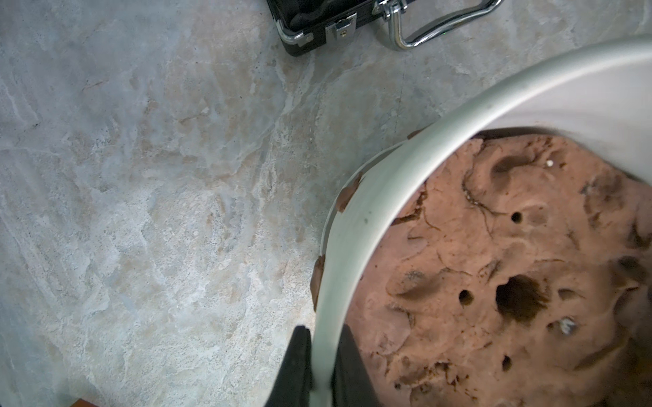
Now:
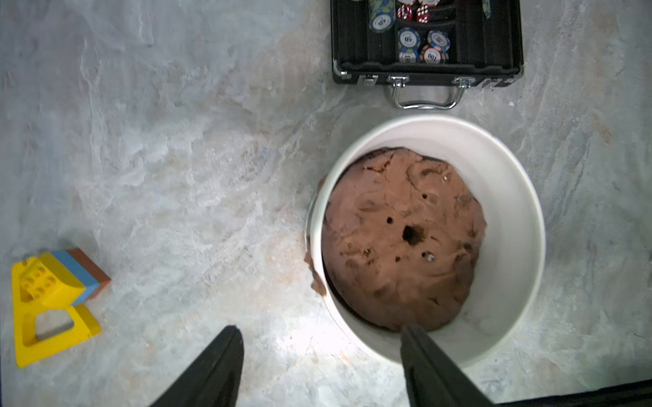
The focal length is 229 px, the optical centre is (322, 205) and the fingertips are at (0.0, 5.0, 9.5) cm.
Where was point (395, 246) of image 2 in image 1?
[493, 343]
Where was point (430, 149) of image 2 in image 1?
[498, 116]
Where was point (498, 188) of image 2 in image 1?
out of view
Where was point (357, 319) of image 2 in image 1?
out of view
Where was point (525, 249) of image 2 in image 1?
out of view
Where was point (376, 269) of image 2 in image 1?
[471, 394]
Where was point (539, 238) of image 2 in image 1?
out of view
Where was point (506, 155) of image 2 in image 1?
out of view
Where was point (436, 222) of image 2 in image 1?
[557, 258]
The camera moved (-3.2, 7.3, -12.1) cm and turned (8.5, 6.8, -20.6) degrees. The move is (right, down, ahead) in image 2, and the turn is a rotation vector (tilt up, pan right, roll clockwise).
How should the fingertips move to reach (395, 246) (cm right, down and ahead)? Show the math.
Same point in image 1: (493, 343)
Lens distortion: small
Corrected for the turn = (493, 343) rotated by (-8.5, -6.8, 20.6) degrees = (406, 434)
Shift in y = 434 - 246 = 188 px
Pixels from centre = 434 - 205 = 229 px
Depth = (focal length * move down - pixels from centre * move ahead) / shift = (229 * 7.3 - 229 * (-12.1)) / 188 = (1671.7 - (-2770.9)) / 188 = 4442.6 / 188 = 23.6 cm
Right of the camera ≈ 7.5 cm
Down from the camera ≈ 3.9 cm
From the fingertips = (right, down, depth) - fingertips = (7.5, 3.9, 23.6) - (0.0, 5.0, 9.5) = (7.5, -1.1, 14.1) cm
Between the fingers? no
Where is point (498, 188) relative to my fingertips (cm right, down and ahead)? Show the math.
Same point in image 1: out of view, so can't triangulate
Depth ≈ 22.7 cm
Right of the camera = (x - centre x) * depth / focal length = (498 - 322) * 22.7 / 229 = 17.4 cm
Down from the camera = (y - centre y) * depth / focal length = (188 - 205) * 22.7 / 229 = -1.7 cm
From the fingertips = (right, down, depth) - fingertips = (17.4, -1.7, 22.7) - (0.0, 5.0, 9.5) = (17.4, -6.7, 13.2) cm
Between the fingers? no
